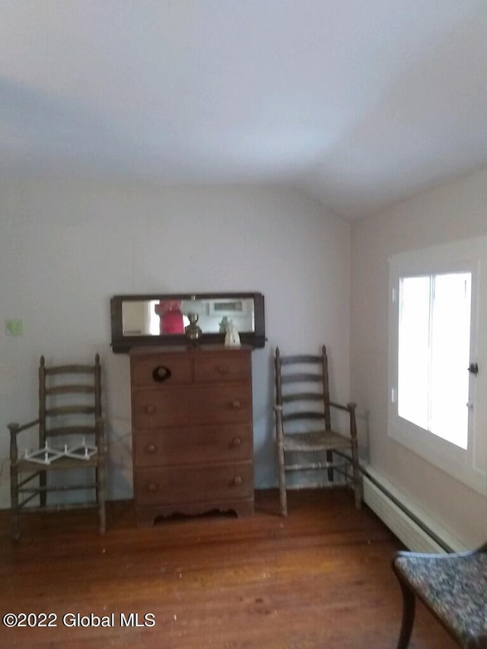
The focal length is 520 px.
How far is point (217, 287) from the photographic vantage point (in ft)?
11.4

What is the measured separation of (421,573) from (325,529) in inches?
51.7

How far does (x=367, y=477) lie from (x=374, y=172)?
1.81 metres

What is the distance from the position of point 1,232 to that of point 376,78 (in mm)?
2483

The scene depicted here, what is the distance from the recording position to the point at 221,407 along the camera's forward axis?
3070 mm

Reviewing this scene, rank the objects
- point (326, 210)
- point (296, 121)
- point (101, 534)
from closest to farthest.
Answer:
point (296, 121), point (101, 534), point (326, 210)

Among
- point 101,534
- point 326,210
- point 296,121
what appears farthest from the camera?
point 326,210

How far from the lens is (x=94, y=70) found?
5.36ft

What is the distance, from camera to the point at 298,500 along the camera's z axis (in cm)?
337

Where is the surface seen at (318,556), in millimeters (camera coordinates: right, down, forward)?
(383, 1186, 2678)

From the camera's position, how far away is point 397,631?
6.88 ft

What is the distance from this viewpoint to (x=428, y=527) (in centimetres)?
247

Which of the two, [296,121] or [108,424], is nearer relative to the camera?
[296,121]

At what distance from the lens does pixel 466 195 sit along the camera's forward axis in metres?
2.21

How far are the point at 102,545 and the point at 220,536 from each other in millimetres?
641

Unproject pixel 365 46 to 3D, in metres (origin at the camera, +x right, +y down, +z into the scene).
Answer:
(0.34, -0.78, 1.47)

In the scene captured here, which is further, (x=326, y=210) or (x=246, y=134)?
(x=326, y=210)

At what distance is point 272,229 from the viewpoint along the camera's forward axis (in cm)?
350

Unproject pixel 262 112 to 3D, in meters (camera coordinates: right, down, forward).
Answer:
(0.07, -0.82, 2.04)

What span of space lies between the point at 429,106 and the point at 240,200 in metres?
1.80

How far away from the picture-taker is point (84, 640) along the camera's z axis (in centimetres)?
209

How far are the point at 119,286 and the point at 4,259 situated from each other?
709 mm

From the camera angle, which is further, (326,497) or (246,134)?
(326,497)
